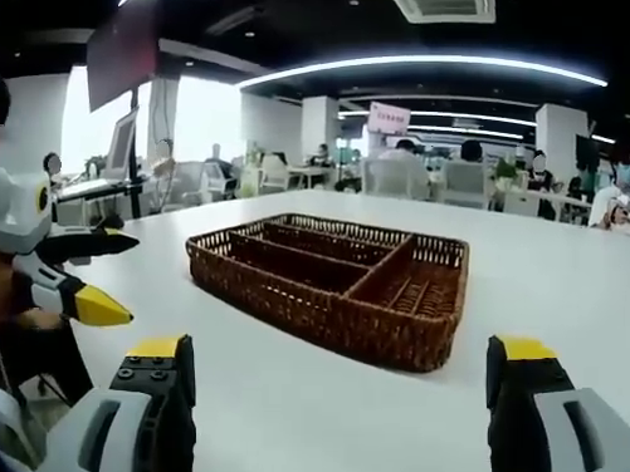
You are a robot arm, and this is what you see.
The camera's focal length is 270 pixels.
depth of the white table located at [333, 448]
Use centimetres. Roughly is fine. 13 centimetres
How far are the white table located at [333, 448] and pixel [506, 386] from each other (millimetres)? 119 millimetres
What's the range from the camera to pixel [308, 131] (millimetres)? 5764 millimetres
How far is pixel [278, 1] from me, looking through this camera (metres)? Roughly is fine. 2.28 metres
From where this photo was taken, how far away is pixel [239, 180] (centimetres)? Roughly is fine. 433 centimetres
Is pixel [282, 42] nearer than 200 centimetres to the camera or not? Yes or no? no
